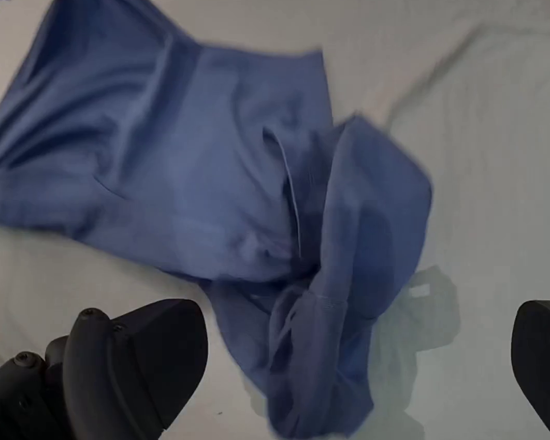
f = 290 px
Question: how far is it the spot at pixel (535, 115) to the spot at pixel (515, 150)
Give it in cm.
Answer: 7.6 centimeters

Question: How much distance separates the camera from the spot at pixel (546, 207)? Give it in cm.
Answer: 19.2 centimeters

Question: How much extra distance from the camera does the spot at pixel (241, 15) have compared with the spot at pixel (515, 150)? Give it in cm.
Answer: 8.5 centimeters

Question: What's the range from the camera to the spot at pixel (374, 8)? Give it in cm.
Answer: 28.8 centimeters

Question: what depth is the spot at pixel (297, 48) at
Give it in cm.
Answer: 27.1 centimeters

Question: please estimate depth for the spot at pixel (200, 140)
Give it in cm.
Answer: 23.1 centimeters

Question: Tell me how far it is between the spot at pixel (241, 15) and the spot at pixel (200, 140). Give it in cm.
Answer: 18.8 centimeters

